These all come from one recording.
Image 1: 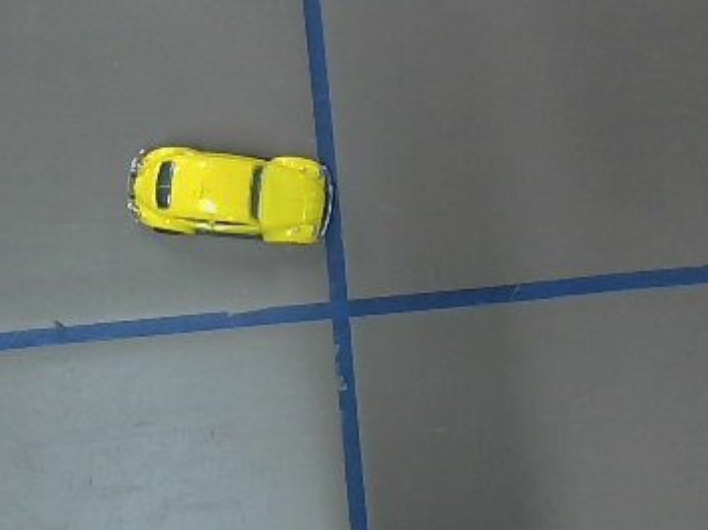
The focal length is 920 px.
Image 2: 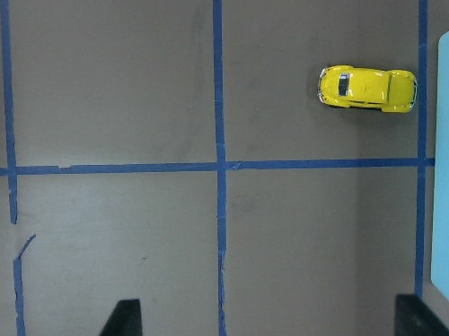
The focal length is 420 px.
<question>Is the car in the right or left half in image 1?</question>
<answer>left</answer>
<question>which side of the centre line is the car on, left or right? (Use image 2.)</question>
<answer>right</answer>
